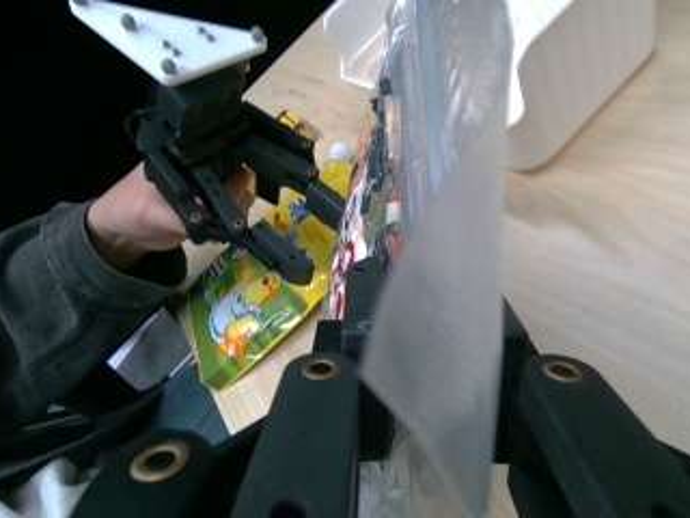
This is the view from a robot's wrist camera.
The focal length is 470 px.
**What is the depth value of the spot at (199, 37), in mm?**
257mm.

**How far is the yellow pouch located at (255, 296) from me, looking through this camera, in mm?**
Roughly 358mm.

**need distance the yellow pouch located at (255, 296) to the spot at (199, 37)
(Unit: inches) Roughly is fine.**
I'd say 7in.

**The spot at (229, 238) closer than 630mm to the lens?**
yes

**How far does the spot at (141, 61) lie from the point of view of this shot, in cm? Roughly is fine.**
It's roughly 24cm from the lens.

